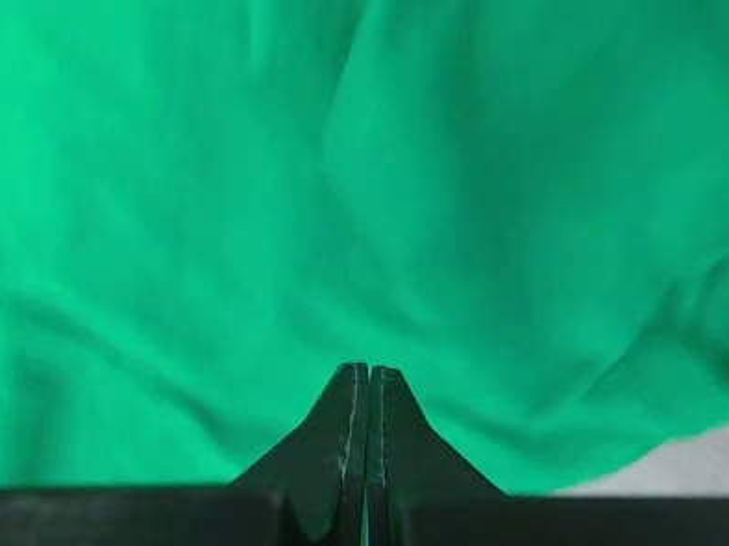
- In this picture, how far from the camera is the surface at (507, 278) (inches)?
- ~6.9 inches
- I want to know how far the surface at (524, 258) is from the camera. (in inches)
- ~6.9 inches
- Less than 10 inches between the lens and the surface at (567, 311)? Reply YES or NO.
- YES
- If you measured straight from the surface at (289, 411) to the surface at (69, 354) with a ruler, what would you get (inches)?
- ~2.8 inches
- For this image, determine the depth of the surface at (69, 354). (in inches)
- ~8.9 inches
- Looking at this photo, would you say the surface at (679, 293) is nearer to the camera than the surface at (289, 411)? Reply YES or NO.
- YES
